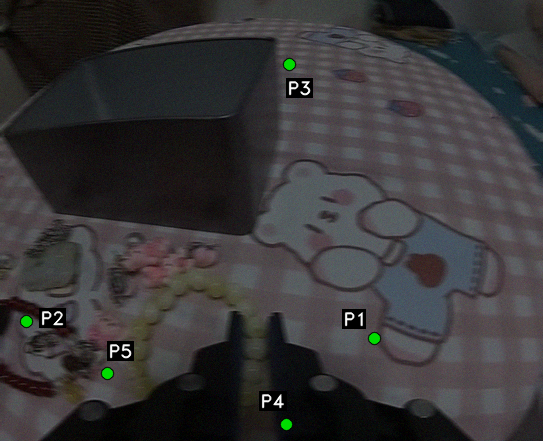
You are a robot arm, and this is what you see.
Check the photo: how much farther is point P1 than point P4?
Subtracting the depth of point P4 from that of point P1 gives 57 millimetres.
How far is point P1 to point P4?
Measured in 3D, the distance from point P1 to point P4 is 69 millimetres.
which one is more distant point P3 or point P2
As for point P3 and point P2, the farther away is point P3.
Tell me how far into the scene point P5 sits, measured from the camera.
The estimated depth of point P5 from the camera is 115 millimetres.
